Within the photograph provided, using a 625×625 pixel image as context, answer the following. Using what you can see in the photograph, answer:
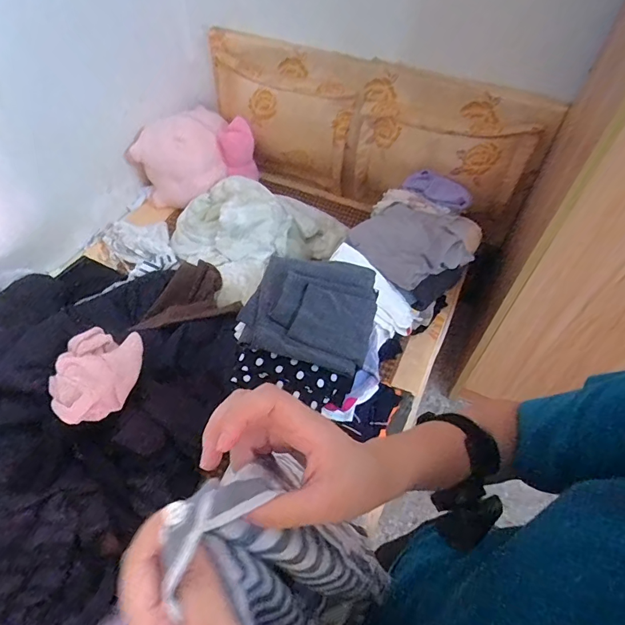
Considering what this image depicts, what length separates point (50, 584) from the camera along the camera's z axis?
28.83 inches

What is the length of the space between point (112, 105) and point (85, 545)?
1.28m

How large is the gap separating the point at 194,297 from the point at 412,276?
0.59m

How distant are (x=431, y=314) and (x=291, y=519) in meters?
1.08

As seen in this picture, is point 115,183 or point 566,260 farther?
point 115,183

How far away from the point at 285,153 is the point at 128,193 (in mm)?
583

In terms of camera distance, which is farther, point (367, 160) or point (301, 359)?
point (367, 160)

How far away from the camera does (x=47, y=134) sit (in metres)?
1.24

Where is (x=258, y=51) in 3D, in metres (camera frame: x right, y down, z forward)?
(-0.181, -0.872, 1.453)

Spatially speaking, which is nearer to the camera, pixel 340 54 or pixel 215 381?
pixel 215 381

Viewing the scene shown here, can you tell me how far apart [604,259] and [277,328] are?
2.396 ft

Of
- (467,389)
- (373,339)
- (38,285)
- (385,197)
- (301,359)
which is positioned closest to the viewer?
(301,359)

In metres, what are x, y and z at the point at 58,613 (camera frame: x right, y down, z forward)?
(-0.418, 0.496, 0.715)

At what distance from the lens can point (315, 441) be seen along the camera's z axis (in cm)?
25.1

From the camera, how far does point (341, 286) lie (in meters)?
0.86

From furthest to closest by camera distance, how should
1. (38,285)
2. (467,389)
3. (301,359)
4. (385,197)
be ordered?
(467,389) → (385,197) → (38,285) → (301,359)

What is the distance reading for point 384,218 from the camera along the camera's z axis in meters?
1.20

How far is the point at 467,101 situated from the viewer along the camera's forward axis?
1268 mm

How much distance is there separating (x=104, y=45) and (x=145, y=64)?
152 mm

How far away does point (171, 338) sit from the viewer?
1026 mm

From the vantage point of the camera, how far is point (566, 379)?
3.919 ft

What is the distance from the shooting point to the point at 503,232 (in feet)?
5.02

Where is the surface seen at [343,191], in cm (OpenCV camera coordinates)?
(11.9, -46.4, 166.1)
